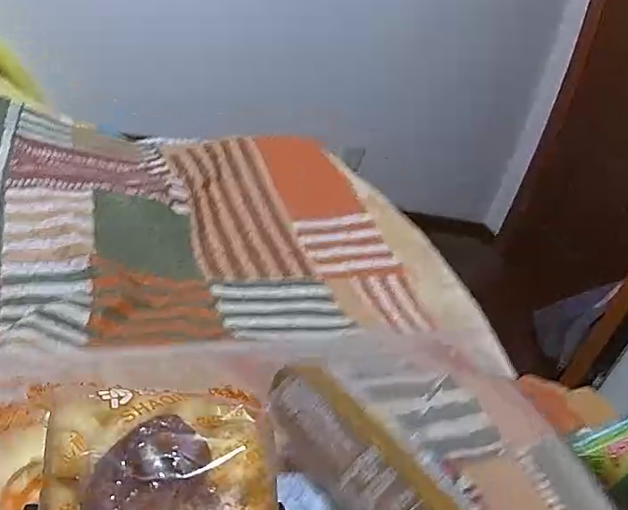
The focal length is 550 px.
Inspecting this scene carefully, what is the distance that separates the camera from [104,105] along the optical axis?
1.44 meters

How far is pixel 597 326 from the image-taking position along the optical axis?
4.326ft

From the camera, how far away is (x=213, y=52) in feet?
4.96

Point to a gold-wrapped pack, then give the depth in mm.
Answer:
[389, 481], 173 mm

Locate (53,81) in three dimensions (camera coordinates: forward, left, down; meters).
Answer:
(1.325, 0.661, -0.502)

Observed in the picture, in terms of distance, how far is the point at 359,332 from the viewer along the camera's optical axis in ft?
1.59

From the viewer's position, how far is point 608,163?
1905 millimetres

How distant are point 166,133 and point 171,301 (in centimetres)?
123.6

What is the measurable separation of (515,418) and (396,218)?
363mm

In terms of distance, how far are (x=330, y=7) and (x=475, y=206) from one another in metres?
1.17

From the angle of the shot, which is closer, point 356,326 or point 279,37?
point 356,326

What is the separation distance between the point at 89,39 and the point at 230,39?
400 millimetres

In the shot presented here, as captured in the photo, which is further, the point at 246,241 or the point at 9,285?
the point at 246,241

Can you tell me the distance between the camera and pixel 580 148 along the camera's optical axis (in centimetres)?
202.4

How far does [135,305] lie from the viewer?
0.43 meters

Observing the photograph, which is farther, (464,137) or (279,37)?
(464,137)

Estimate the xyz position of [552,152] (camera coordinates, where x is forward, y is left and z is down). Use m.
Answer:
(2.149, -1.021, -0.468)

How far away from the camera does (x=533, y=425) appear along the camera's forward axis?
351 mm
